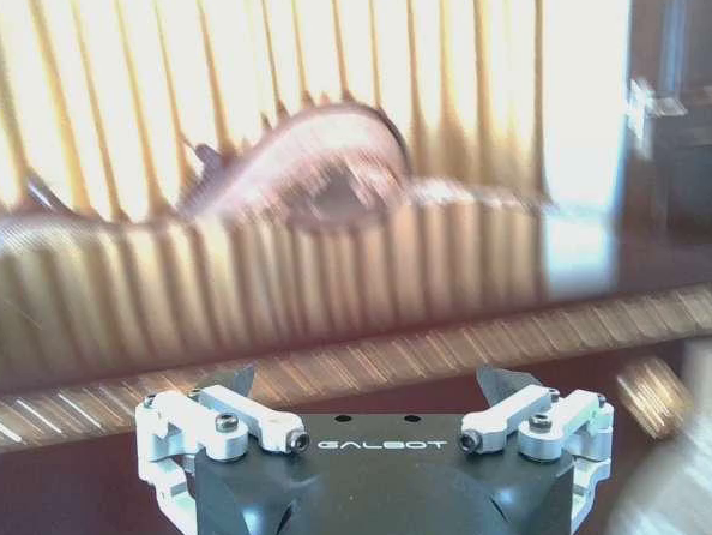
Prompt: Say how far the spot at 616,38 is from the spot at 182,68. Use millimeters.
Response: They're about 1787 millimeters apart.

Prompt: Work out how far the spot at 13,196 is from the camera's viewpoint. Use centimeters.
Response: Approximately 213.4 centimeters.

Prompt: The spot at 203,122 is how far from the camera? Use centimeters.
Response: Its depth is about 219.6 centimeters.

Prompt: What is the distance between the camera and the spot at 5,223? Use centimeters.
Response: Somewhere near 165.5 centimeters.

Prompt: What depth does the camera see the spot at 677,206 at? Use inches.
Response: Depth: 68.4 inches.

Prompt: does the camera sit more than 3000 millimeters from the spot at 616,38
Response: no

